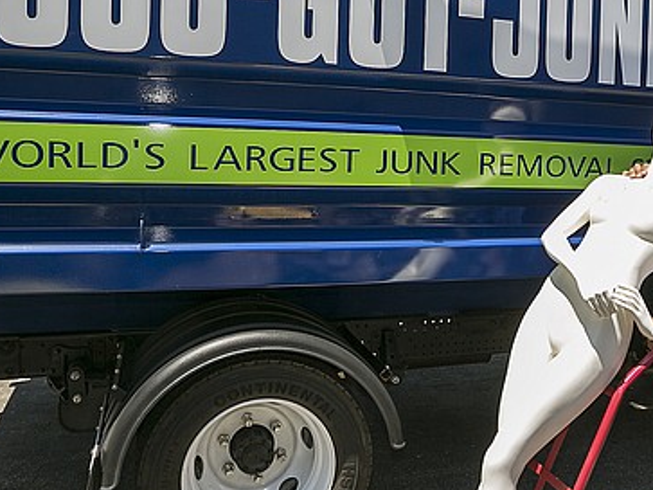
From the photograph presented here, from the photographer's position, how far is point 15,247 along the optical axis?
255 cm

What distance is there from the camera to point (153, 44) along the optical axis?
2.53 metres

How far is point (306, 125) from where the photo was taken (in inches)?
106

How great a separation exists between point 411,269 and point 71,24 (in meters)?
1.46

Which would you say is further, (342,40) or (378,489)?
(378,489)

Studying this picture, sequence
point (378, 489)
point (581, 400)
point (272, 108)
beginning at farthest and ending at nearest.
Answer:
point (378, 489) > point (272, 108) > point (581, 400)

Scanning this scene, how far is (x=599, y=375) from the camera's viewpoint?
220cm

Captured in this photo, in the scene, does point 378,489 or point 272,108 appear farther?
point 378,489

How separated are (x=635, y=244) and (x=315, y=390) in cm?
130

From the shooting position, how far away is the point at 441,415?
4.43m

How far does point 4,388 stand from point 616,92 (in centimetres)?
403

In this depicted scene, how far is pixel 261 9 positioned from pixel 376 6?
1.40ft

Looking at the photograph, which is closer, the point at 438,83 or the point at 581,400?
the point at 581,400

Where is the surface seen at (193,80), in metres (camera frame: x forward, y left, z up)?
(2.60, 0.45, 0.57)

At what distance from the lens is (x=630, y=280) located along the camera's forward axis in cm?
213

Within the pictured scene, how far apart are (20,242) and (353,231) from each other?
3.70 feet

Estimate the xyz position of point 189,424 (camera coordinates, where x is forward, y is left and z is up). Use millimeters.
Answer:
(2786, 475, -624)

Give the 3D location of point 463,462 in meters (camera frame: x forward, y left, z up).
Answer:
(3.83, -0.69, -1.07)

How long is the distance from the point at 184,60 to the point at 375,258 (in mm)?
984

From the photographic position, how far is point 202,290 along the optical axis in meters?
2.97

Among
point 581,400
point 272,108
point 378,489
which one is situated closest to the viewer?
point 581,400

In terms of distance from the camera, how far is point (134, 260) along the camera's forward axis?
103 inches

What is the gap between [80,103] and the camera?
2528 millimetres
